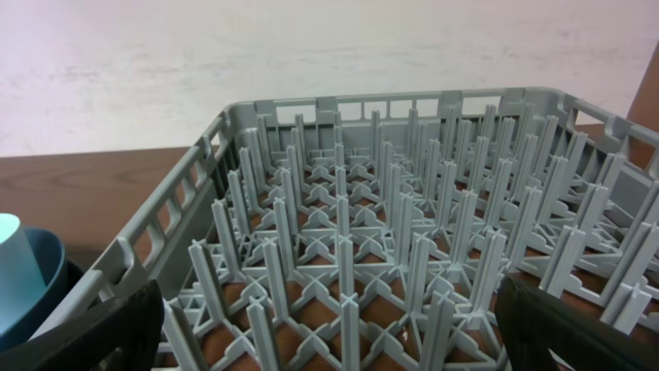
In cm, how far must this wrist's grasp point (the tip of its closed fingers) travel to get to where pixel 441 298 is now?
12.6

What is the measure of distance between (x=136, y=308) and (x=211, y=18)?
0.538 meters

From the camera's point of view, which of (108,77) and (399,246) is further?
(108,77)

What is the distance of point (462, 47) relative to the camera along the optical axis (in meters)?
0.539

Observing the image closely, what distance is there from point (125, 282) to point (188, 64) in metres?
0.421

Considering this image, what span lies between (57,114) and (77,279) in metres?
0.416

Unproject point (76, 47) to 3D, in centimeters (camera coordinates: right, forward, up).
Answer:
(-40.5, 53.6, 22.1)

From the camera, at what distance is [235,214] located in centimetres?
37.2

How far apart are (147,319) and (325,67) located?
520mm

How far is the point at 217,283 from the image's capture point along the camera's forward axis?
26.0cm

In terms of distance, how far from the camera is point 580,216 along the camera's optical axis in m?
0.346

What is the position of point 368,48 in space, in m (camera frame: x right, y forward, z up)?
(0.067, 0.539, 0.218)

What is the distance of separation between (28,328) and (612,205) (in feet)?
1.873

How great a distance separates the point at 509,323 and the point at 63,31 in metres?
0.697

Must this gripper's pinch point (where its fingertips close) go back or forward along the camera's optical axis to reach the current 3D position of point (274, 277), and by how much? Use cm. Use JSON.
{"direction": "forward", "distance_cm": 15.7}

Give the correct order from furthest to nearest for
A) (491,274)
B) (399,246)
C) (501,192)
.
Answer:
(501,192) > (399,246) > (491,274)

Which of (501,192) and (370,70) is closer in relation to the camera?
(501,192)

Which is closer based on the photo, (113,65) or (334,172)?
(334,172)

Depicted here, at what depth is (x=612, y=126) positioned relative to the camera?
0.387 metres

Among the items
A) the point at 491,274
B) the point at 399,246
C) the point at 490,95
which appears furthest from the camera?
the point at 490,95

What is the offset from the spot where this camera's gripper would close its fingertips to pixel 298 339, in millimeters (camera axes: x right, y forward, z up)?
(-22, 166, -87)

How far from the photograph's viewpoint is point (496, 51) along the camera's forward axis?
1.774 feet

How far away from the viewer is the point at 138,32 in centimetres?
52.6

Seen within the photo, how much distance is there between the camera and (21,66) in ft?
1.800

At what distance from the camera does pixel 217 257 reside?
33.5cm

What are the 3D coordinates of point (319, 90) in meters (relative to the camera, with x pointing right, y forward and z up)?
(-0.012, 0.570, 0.160)

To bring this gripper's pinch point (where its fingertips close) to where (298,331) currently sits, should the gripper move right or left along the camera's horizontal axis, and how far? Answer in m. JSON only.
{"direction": "left", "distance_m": 0.022}
